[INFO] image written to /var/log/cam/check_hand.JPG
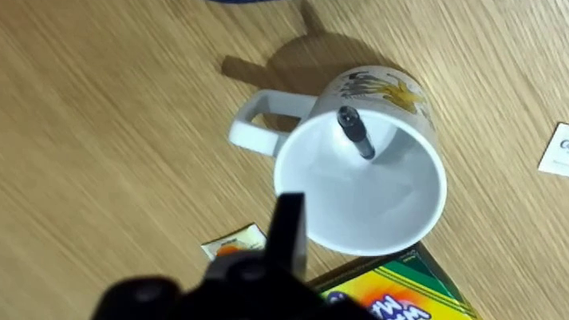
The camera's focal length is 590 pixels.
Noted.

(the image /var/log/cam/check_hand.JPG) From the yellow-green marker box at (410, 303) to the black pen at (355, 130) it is 0.21 m.
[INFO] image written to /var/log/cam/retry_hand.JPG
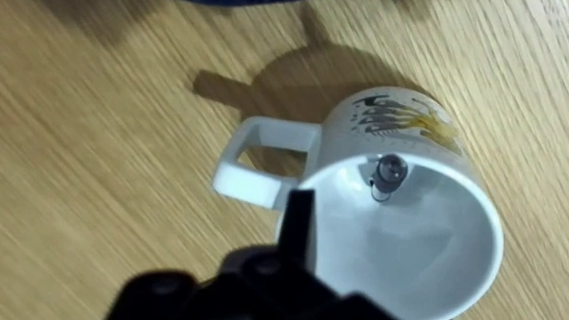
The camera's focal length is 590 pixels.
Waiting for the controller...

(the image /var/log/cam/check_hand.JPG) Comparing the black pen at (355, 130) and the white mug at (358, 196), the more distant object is the white mug.
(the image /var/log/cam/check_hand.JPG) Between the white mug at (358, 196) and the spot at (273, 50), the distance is 0.11 m.
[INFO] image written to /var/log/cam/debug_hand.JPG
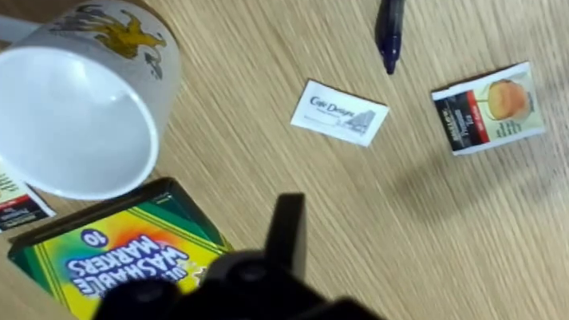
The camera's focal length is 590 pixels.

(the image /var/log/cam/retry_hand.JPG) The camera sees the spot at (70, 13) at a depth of 0.31 m.
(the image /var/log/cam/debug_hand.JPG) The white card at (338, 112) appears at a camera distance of 0.40 m.
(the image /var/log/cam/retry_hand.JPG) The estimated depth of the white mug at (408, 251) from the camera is 0.29 m.
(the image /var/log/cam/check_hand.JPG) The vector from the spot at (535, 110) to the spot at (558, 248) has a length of 0.12 m.
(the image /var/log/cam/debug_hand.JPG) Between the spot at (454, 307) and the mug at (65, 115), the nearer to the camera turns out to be the mug at (65, 115).
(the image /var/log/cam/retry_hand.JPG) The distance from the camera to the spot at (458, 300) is 0.25 m.
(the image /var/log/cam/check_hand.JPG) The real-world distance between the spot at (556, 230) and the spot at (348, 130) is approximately 0.21 m.
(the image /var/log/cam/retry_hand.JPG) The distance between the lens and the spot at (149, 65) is 0.32 m.
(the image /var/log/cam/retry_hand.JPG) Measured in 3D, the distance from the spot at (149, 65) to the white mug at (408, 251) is 0.17 m.
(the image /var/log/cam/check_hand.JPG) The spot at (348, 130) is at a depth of 0.30 m.
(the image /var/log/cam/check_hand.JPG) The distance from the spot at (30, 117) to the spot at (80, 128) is 0.04 m.
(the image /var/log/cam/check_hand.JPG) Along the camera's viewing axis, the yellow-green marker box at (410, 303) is 0.45 m out.
